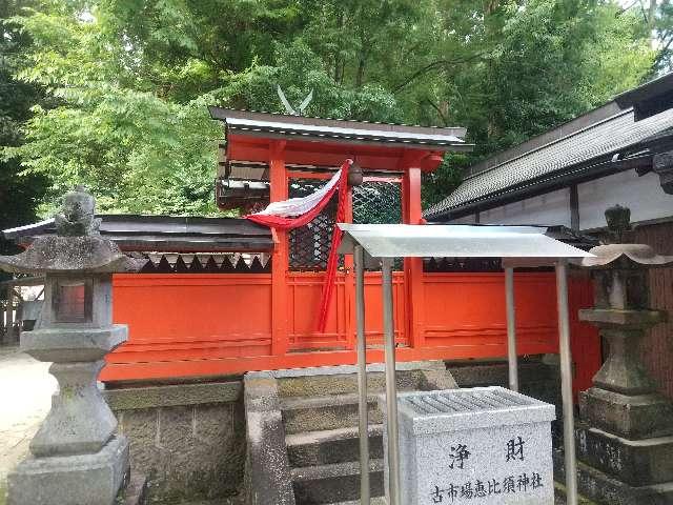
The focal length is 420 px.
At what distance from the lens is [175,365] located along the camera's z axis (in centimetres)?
648

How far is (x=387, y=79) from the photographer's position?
1783 cm

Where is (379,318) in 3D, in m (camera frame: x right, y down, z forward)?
(0.79, 1.22, 7.81)

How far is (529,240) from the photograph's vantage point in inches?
171

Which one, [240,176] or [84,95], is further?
[84,95]

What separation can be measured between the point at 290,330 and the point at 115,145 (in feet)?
41.8

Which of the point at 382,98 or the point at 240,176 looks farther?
the point at 382,98

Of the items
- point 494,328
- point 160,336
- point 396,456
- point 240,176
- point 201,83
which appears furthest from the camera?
point 201,83

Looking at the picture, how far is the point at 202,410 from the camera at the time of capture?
21.5 feet

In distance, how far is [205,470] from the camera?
6.48m

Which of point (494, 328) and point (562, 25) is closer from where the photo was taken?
point (494, 328)

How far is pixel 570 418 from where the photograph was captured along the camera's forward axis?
412 cm

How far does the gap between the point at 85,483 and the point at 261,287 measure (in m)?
3.50

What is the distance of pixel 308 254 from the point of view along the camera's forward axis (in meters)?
8.09

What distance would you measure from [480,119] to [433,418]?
52.2ft

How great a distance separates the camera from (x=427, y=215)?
1389 cm

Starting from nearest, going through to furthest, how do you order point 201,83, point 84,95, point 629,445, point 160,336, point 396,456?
point 396,456, point 629,445, point 160,336, point 84,95, point 201,83

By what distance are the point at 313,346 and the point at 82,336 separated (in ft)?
12.7

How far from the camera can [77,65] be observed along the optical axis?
14500 millimetres

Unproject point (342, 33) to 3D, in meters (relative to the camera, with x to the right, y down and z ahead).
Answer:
(0.21, -7.95, 15.25)

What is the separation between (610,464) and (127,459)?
6.07 metres

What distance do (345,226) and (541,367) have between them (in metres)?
6.18

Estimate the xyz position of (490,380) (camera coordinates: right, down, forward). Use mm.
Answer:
(2917, 2419, 7965)
